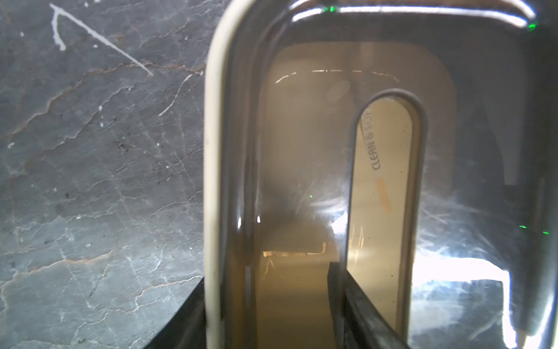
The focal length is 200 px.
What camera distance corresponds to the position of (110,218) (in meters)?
0.13

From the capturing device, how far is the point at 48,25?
121 mm

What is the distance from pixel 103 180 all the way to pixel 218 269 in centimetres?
11.5

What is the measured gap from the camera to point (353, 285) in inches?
2.92

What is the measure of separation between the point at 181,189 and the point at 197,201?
13 millimetres

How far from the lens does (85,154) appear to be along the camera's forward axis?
5.07 inches

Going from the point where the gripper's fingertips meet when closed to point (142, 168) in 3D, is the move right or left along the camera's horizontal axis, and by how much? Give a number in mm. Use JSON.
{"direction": "left", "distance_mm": 91}

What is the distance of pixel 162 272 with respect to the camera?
0.14m

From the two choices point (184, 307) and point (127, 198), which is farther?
point (127, 198)

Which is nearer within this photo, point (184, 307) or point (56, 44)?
point (184, 307)

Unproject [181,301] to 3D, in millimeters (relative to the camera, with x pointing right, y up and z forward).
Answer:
(-70, -90, 139)

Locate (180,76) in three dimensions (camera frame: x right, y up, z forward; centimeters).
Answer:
(-6.3, 5.4, 12.6)

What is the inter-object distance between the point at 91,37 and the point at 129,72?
0.03 m

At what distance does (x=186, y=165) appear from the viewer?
131 millimetres

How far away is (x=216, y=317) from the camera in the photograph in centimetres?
7.4

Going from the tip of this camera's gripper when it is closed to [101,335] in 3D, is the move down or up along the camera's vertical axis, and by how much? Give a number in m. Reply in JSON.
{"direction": "down", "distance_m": 0.063}

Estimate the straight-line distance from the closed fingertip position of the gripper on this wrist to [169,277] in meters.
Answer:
0.09

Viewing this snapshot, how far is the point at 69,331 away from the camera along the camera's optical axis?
0.14 meters

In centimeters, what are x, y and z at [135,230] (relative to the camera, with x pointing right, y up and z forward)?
(-9.9, -4.1, 13.4)

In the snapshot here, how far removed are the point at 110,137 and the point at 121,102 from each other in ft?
0.07

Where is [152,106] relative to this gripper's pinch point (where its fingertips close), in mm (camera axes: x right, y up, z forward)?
(-82, 87, 32)

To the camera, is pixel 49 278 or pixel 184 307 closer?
pixel 184 307

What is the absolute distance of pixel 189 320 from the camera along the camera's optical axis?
63 millimetres

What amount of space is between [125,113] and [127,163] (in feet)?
0.10
